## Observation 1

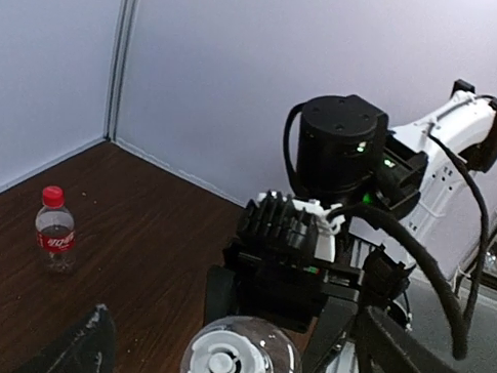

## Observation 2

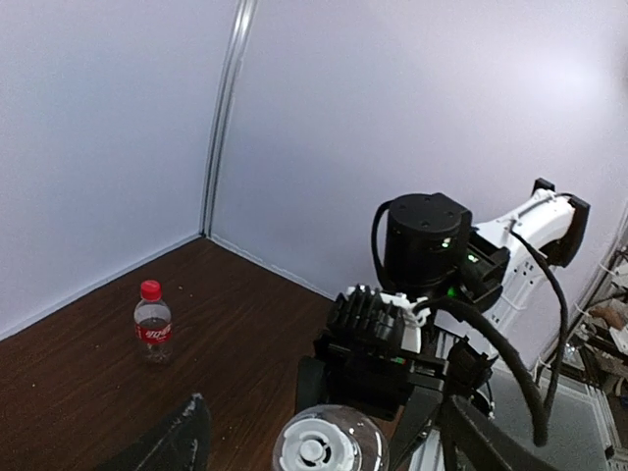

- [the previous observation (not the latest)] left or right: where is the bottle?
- Left.
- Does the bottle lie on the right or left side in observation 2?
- Left.
